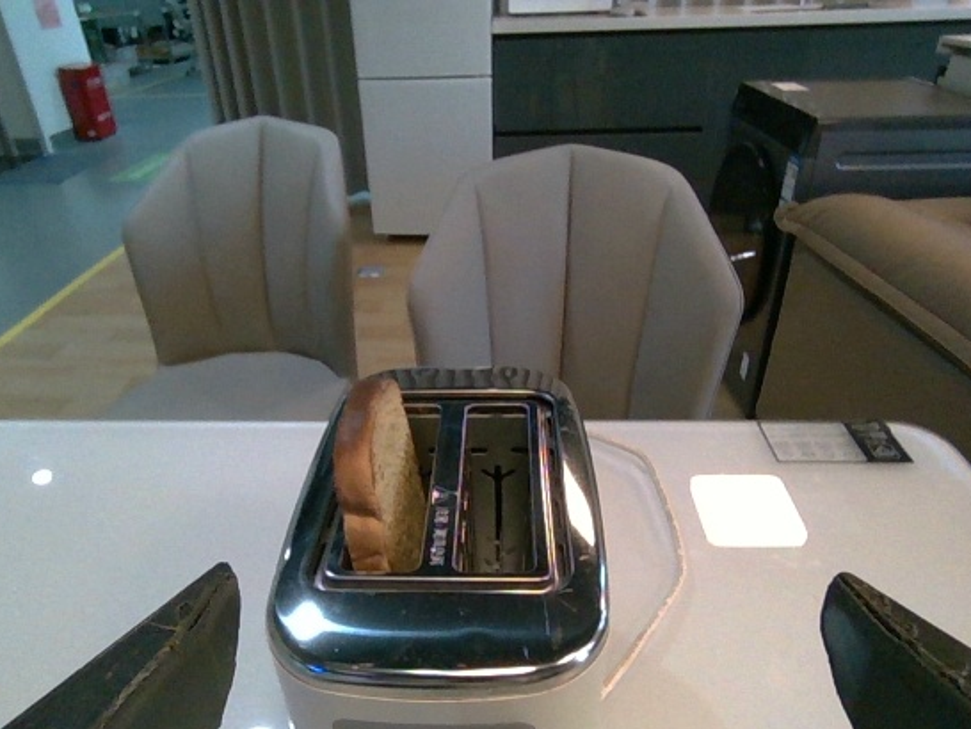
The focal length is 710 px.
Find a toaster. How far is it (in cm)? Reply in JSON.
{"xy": [441, 685], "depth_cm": 27.1}
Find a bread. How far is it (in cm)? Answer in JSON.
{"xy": [377, 488], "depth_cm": 32.8}
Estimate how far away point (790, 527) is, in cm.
61.6
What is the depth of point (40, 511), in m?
0.657
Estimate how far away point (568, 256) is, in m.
1.120
